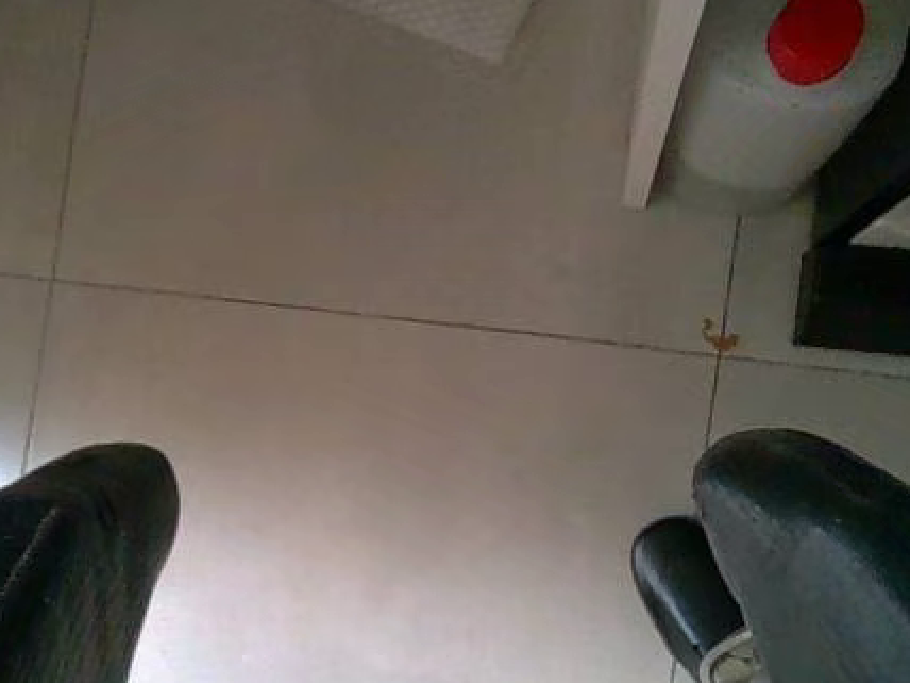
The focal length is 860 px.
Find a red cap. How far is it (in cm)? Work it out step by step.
Location: (806, 56)
Edges: (778, 15), (856, 54)
Size in the image = sqrt((856 - 778)^2 + (54 - 15)^2) = 87 px
Physical size ≈ 4.2 cm
Distance = focal length * physical size / size in the image = 860 * 4.2 / 87 = 41.5 cm
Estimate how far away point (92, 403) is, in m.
0.686
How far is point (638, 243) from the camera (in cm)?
62.0
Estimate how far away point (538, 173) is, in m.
0.631
